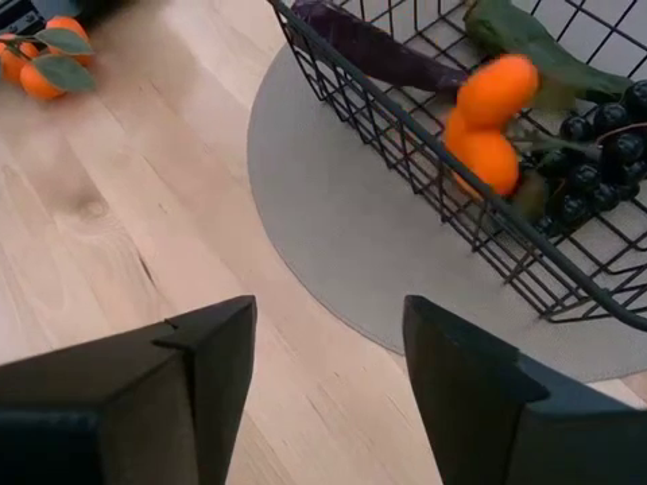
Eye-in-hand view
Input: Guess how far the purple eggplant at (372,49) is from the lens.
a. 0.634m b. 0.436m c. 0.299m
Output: c. 0.299m
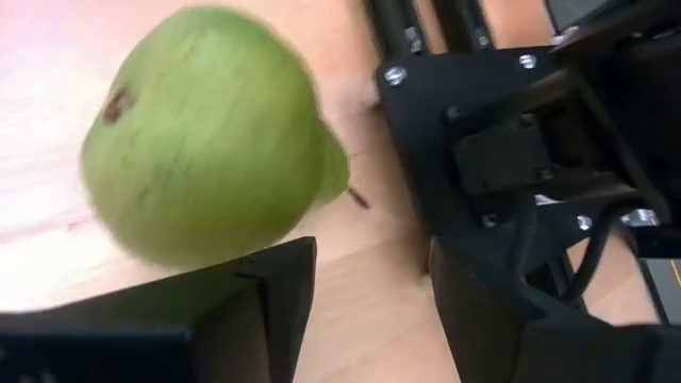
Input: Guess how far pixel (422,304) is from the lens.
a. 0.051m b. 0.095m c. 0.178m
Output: c. 0.178m
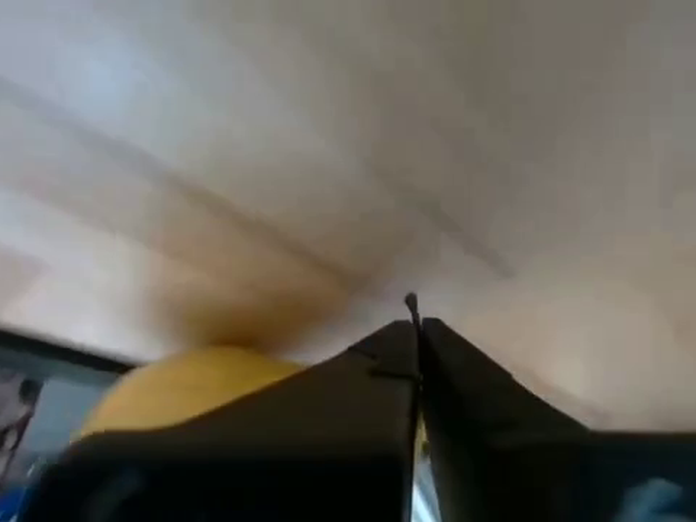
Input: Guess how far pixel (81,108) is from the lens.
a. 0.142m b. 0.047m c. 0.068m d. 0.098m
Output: c. 0.068m
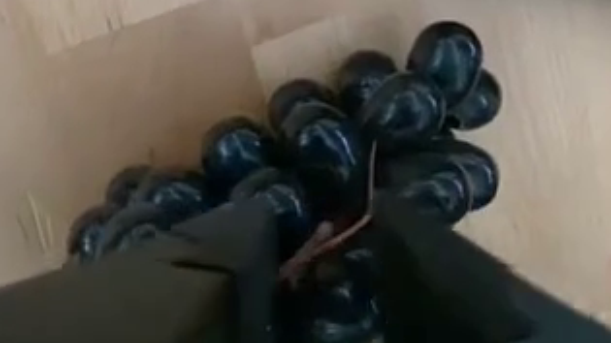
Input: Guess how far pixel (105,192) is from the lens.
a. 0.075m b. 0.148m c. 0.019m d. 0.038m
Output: b. 0.148m
